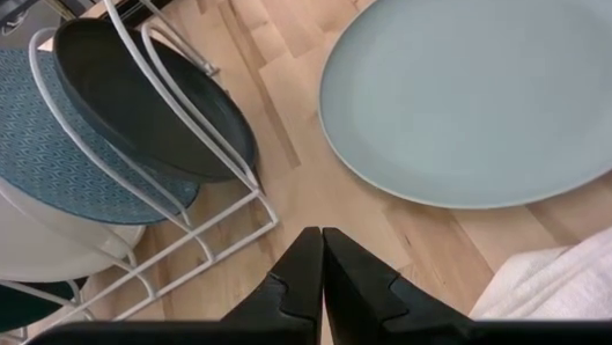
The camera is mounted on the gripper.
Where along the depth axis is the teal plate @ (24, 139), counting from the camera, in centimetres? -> 27.9
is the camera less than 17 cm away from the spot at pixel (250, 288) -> Nope
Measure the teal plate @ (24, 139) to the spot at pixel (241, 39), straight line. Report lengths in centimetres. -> 29.3
